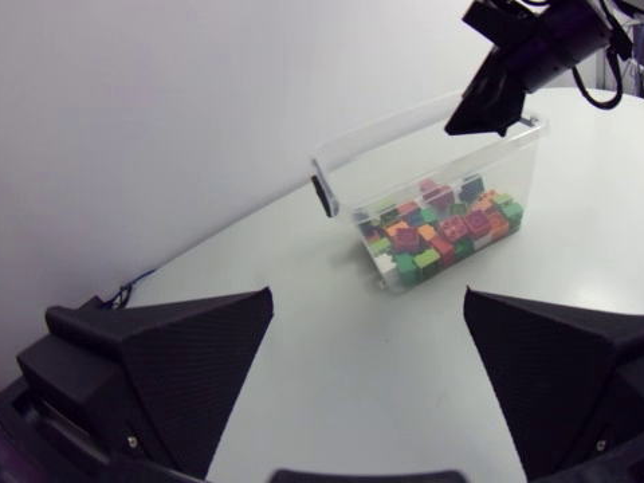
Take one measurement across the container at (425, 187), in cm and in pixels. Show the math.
Physical size ~ 23.3 cm
Opposite edges: (410, 108), (472, 254)
Size in the image = sqrt((472 - 410)**2 + (254 - 108)**2) = 159 px
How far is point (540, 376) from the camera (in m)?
0.057
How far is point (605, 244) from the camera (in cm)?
34.7
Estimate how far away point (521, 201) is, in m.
0.391
